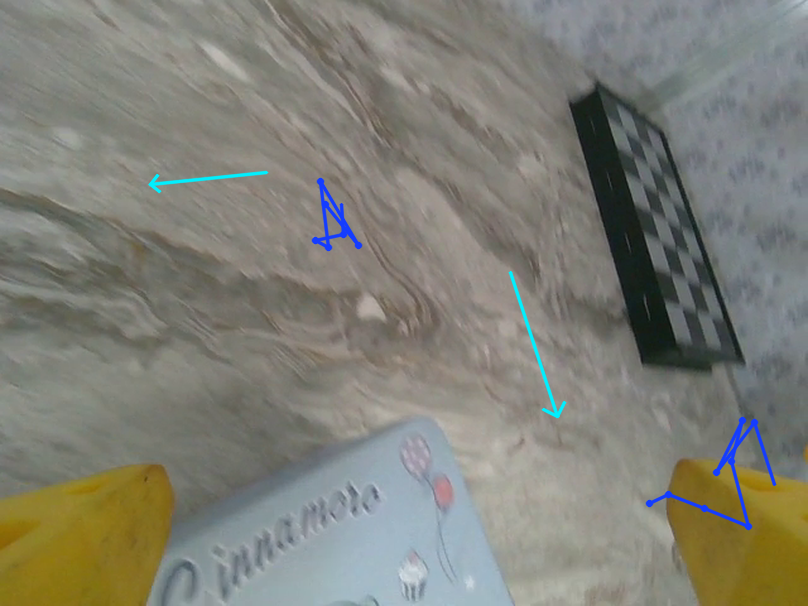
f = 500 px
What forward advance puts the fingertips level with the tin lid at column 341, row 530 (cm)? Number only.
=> 5.2
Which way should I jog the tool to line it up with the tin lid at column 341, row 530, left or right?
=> left
